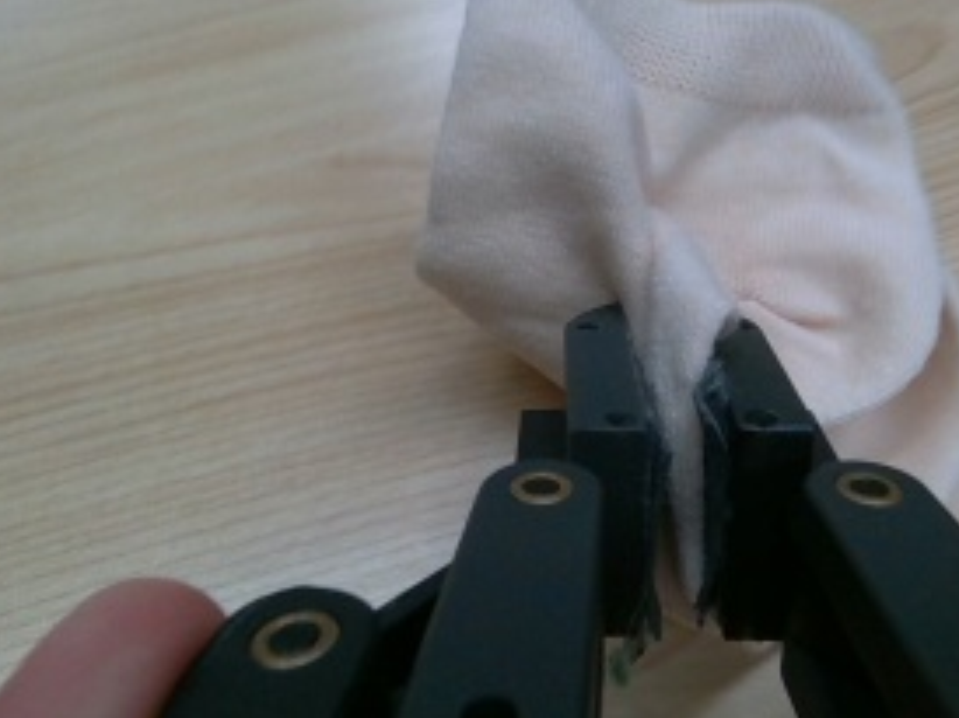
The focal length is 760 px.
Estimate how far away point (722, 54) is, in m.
0.109
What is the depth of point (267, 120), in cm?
15.7
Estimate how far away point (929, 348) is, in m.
0.103
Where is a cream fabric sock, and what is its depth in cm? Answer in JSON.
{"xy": [677, 176], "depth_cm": 11.2}
